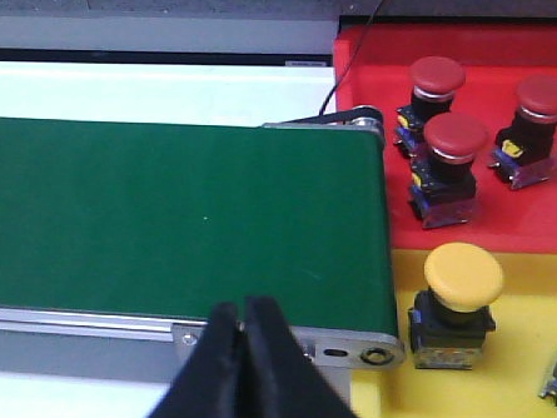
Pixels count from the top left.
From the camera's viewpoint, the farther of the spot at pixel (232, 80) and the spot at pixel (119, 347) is the spot at pixel (232, 80).
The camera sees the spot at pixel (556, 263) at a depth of 0.38 m.
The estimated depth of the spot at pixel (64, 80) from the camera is 0.55 m.
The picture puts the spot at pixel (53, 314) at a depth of 0.31 m.
